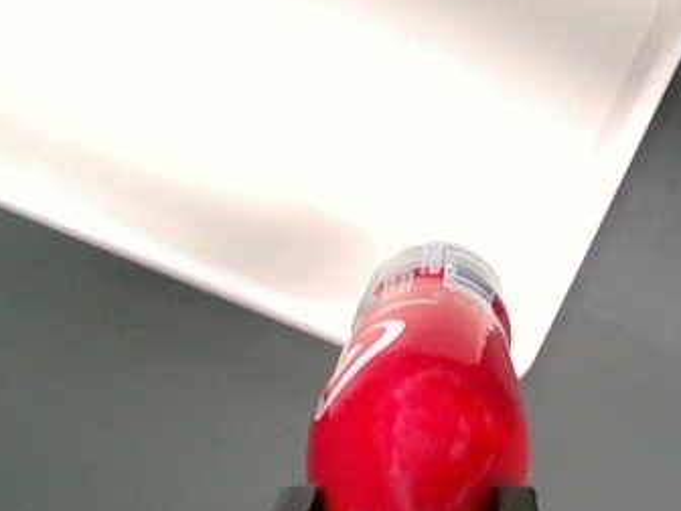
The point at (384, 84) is 0cm above the table.
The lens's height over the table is 42cm.
